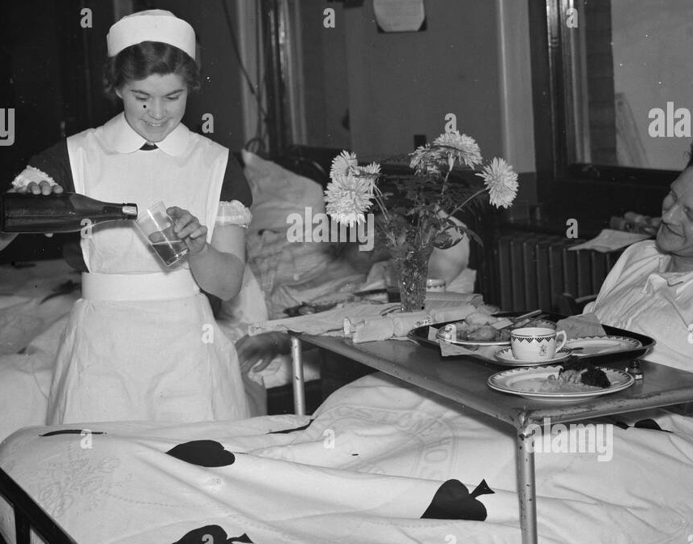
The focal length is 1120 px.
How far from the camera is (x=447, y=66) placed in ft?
15.0

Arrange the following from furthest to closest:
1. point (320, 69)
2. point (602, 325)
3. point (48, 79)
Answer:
point (48, 79) → point (320, 69) → point (602, 325)

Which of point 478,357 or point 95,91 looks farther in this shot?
point 95,91

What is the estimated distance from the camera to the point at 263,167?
16.9ft

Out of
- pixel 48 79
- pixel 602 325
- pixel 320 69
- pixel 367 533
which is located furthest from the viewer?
pixel 48 79

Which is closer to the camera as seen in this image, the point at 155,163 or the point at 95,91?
the point at 155,163

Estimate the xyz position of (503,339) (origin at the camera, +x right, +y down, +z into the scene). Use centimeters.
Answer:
(33, 14, 235)

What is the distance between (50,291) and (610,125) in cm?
249

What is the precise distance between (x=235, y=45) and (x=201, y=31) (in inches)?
16.3

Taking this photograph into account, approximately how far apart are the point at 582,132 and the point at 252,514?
8.78ft

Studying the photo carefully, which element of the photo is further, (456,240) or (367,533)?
(456,240)

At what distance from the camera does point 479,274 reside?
4.33 meters

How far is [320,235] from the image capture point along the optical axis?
15.4 ft

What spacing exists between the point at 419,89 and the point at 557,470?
9.06 feet

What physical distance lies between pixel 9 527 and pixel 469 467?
3.06 feet

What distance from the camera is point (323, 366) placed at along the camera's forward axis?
3649mm

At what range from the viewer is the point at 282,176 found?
507 centimetres

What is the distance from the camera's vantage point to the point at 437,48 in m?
4.62

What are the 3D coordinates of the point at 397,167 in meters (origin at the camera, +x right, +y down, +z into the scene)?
(0.22, -0.45, 4.81)

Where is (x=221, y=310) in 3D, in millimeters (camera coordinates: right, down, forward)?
(-480, 147, 4271)

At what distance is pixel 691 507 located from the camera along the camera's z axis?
7.13ft

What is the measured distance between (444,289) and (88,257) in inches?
50.2

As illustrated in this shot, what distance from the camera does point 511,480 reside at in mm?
2245
